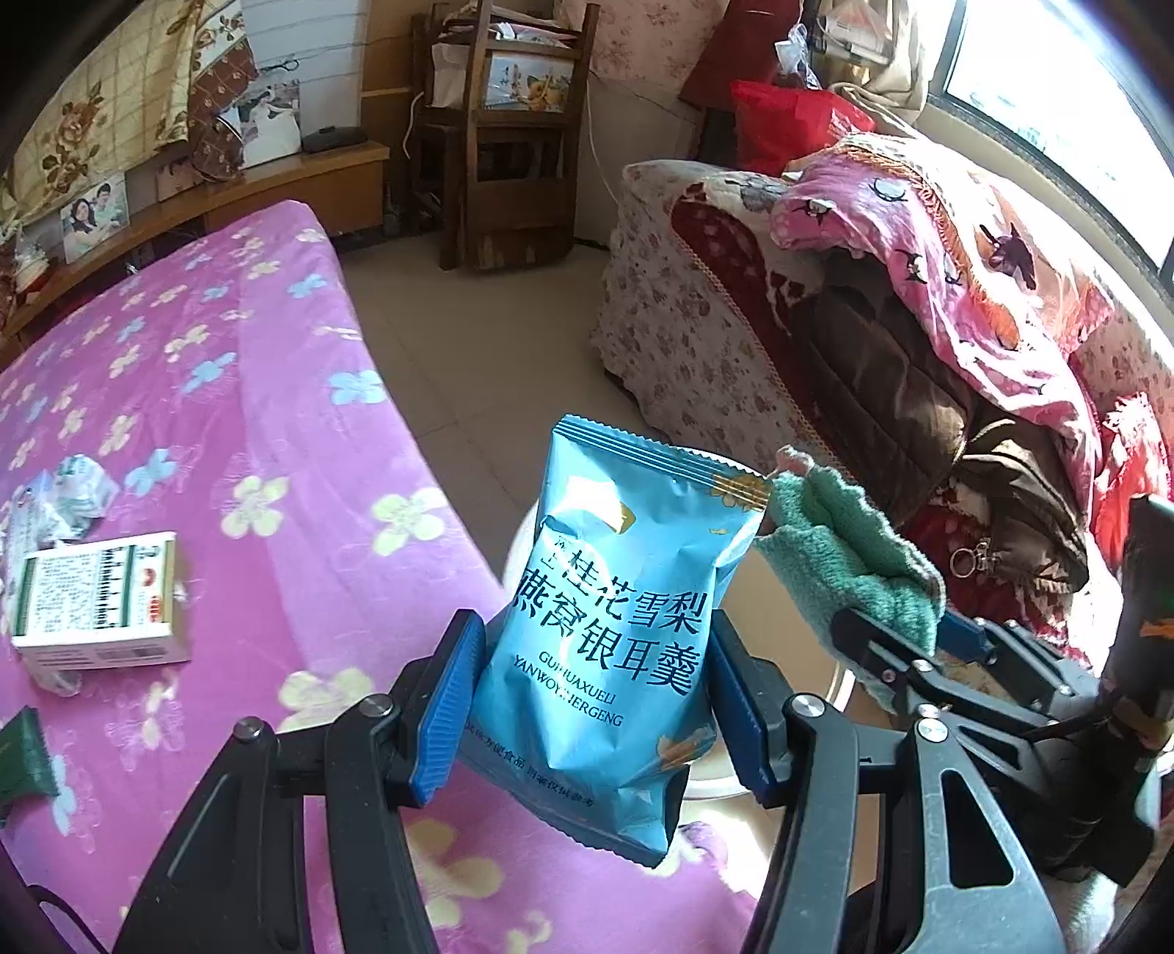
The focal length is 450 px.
1. How much is the width of the blue snack packet at (588, 720) (cm)?
A grasp on the blue snack packet at (588, 720) requires a jaw opening of about 4.8 cm.
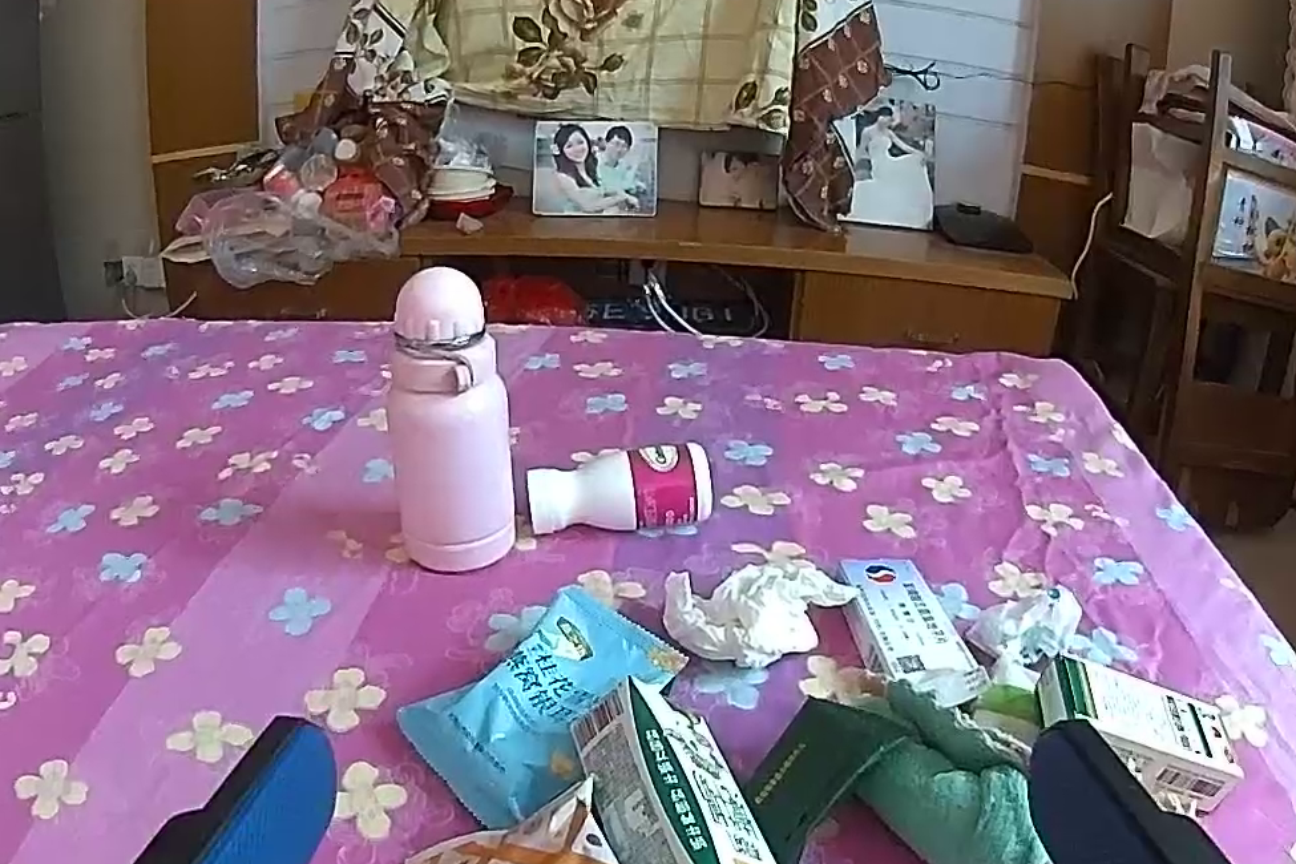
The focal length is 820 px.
2. How much is the width of the small white bottle at (629, 487) (cm)?
A grasp on the small white bottle at (629, 487) requires a jaw opening of about 4.7 cm.
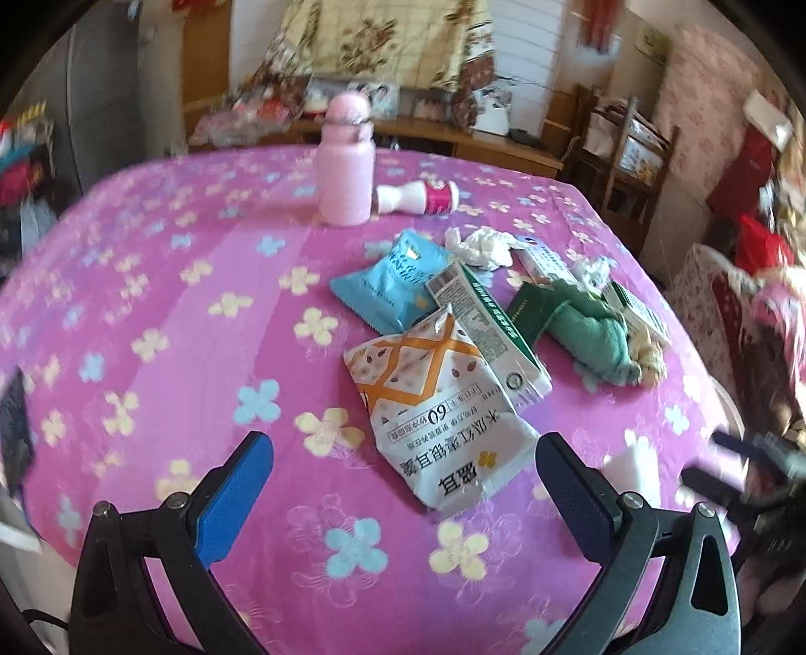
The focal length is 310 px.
3. How much is the width of the white snack bag at (443, 419) (cm)?
A grasp on the white snack bag at (443, 419) requires a jaw opening of about 8.3 cm.
